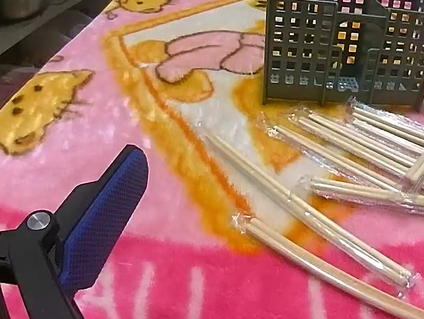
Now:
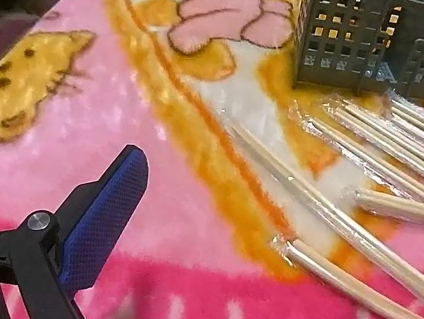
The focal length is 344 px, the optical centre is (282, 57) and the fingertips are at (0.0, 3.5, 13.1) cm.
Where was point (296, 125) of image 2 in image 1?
[263, 132]
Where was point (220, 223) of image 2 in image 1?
[189, 207]
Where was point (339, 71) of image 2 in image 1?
[302, 86]
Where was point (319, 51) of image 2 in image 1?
[282, 69]
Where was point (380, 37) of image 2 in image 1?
[335, 51]
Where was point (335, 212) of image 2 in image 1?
[291, 197]
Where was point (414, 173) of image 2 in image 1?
[372, 166]
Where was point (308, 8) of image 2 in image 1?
[267, 33]
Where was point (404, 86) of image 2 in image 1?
[365, 94]
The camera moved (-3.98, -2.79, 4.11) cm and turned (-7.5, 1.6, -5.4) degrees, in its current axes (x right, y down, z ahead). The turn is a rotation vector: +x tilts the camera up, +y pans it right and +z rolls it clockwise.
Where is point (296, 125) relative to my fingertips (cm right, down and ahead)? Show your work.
Match in image 1: (263, 132)
Lens distortion: small
Corrected for the turn = (263, 132) rotated by (7.5, -1.6, 5.4) degrees = (249, 84)
Disparity in x = 249 − 296 = -47 px
Pixels from centre = 249 − 282 = -33 px
Depth = (focal length × move right − pixels from centre × move ahead) / disparity = (344 × (-3.98) − (-33) × 4.11) / (-47) = (-1369.12 − (-135.63)) / (-47) = -1233.49 / (-47) = 26.2 cm
Right of the camera = (x − centre x) × depth / focal length = (296 − 282) × 26.2 / 344 = 1.1 cm
Down from the camera = (y − centre y) × depth / focal length = (125 − 57) × 26.2 / 344 = 5.2 cm
From the fingertips = (right, down, depth) − fingertips = (1.1, 5.2, 26.2) − (0.0, 3.5, 13.1) = (1.1, 1.7, 13.1) cm
Would the fingertips close on that exact spot? no
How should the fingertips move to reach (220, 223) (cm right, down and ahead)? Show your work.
Match in image 1: (189, 207)
Lens distortion: significant, but it mostly cancels in the depth
Corrected for the turn = (189, 207) rotated by (7.5, -1.6, 5.4) degrees = (172, 148)
Disparity in y = 148 − 223 = -75 px
Pixels from centre = 148 − 57 = 91 px
Depth = (focal length × move down − pixels from centre × move ahead) / disparity = (344 × (-2.79) − 91 × 4.11) / (-75) = (-959.76 − 374.01) / (-75) = -1333.77 / (-75) = 17.8 cm
Right of the camera ≈ -3.5 cm
Down from the camera ≈ 9.5 cm
From the fingertips = (right, down, depth) − fingertips = (-3.5, 9.5, 17.8) − (0.0, 3.5, 13.1) = (-3.5, 6.0, 4.7) cm
Would the fingertips close on that exact spot? no
